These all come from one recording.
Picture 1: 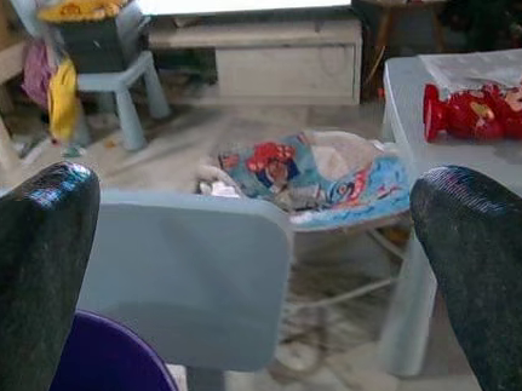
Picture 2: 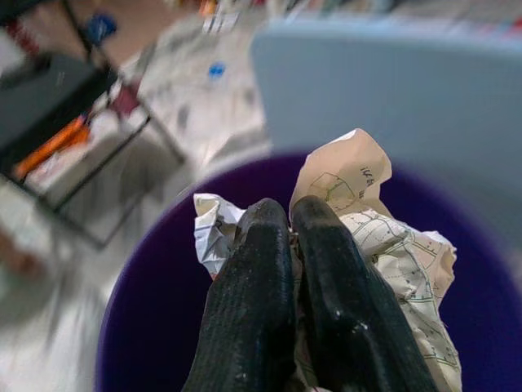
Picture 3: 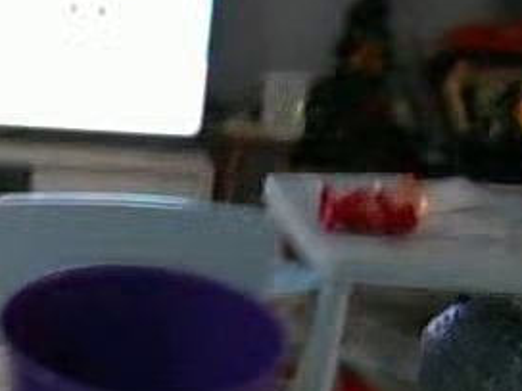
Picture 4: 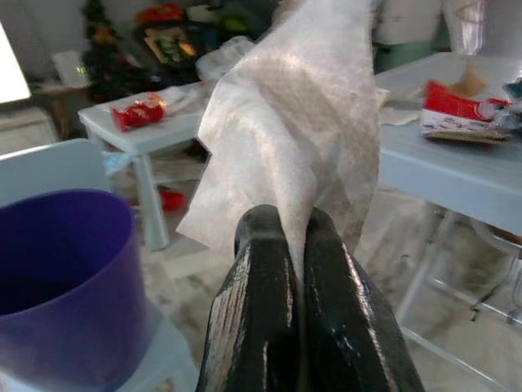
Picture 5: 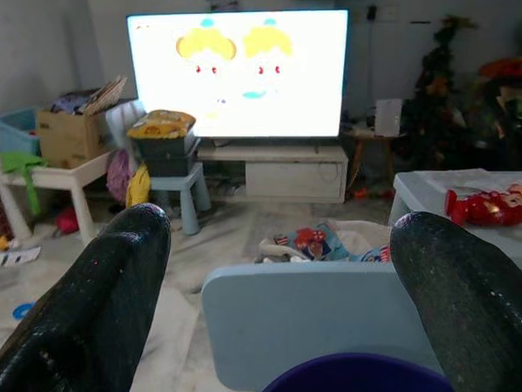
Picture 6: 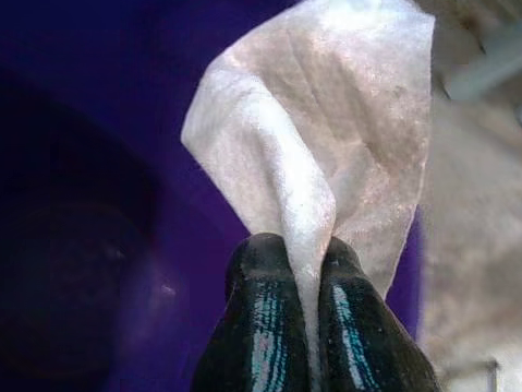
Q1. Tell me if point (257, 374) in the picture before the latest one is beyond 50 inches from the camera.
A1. No

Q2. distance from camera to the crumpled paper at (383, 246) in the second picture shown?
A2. The estimated depth of the crumpled paper at (383, 246) in the second picture shown from the camera is 4 inches.

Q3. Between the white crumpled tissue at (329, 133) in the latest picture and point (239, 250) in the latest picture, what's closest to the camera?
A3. Between the white crumpled tissue at (329, 133) in the latest picture and point (239, 250) in the latest picture, the one that comes first in depth is point (239, 250) in the latest picture.

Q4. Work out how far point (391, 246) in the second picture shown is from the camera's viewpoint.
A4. The range from the camera to point (391, 246) in the second picture shown is 4 inches.

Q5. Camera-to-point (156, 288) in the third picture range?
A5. The depth of point (156, 288) in the third picture is 34 inches.

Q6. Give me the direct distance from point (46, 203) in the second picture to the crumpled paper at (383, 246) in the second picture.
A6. A string stretched from point (46, 203) in the second picture to the crumpled paper at (383, 246) in the second picture would measure 42 inches.

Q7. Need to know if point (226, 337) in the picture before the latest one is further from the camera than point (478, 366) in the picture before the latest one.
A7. Yes

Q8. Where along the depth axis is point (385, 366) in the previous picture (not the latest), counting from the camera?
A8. In camera coordinates, point (385, 366) in the previous picture (not the latest) has a depth of 16 inches.

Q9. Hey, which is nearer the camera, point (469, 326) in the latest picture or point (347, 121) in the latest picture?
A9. Measured from the camera, the closer of point (469, 326) in the latest picture and point (347, 121) in the latest picture is point (347, 121) in the latest picture.

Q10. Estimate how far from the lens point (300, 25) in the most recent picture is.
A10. The range from the camera to point (300, 25) in the most recent picture is 5 inches.

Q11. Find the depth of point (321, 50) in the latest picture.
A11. In camera coordinates, point (321, 50) in the latest picture has a depth of 5 inches.

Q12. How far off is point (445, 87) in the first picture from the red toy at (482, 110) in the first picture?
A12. From the red toy at (482, 110) in the first picture to point (445, 87) in the first picture it is 8 inches.

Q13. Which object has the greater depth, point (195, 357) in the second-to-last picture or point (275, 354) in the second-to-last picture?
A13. Of the pair point (195, 357) in the second-to-last picture and point (275, 354) in the second-to-last picture, the one farther out is point (195, 357) in the second-to-last picture.

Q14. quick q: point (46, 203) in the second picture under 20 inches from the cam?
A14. No

